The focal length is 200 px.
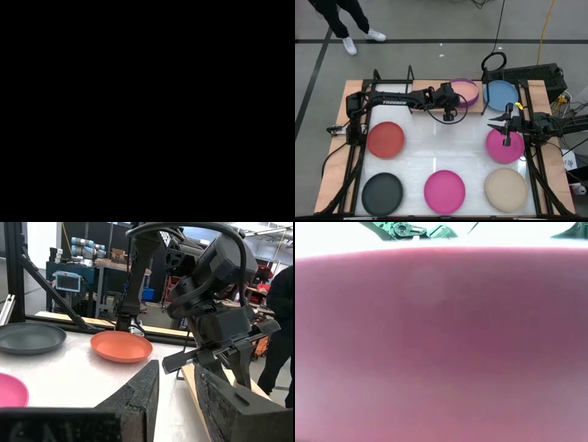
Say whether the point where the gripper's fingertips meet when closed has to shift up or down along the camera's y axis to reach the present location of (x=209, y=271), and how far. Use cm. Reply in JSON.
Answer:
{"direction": "up", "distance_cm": 10.0}

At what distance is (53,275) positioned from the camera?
92.74 inches

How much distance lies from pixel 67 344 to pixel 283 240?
529.6 cm

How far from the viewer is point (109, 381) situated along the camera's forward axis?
0.479 metres

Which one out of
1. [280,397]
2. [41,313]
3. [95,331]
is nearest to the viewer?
[95,331]

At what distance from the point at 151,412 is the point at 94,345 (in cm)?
54.7

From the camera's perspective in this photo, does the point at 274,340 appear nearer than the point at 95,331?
No

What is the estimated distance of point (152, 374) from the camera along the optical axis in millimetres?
85

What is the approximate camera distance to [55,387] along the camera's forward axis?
427 mm

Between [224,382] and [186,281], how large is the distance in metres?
0.245

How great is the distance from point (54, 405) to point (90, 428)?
40.1cm

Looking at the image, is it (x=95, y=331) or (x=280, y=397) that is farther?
(x=280, y=397)

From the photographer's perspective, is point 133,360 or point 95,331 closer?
point 133,360

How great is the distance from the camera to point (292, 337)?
1.299 m

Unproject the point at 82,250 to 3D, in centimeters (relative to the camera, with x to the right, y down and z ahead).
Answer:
(-78.0, -98.2, 242.7)

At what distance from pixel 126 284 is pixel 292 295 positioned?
3.805ft

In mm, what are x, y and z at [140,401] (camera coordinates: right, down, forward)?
(-2, 22, 63)

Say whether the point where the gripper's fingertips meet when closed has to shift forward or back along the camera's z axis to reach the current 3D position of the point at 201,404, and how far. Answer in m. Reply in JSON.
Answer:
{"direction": "back", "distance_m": 0.019}

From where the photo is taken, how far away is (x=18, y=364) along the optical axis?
1.563ft

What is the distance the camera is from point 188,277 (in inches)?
11.81

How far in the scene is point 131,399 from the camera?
64 mm

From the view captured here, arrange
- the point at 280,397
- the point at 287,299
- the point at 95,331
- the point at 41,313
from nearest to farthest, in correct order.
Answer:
1. the point at 95,331
2. the point at 41,313
3. the point at 287,299
4. the point at 280,397

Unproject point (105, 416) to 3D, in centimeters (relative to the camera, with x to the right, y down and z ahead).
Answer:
(-0.7, 1.5, 3.6)

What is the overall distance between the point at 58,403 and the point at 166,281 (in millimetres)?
3545

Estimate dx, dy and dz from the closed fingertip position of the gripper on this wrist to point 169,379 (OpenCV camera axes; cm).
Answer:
(4.7, 10.9, 41.7)

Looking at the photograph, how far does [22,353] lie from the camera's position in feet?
1.639

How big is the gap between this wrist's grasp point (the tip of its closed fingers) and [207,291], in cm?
19.0
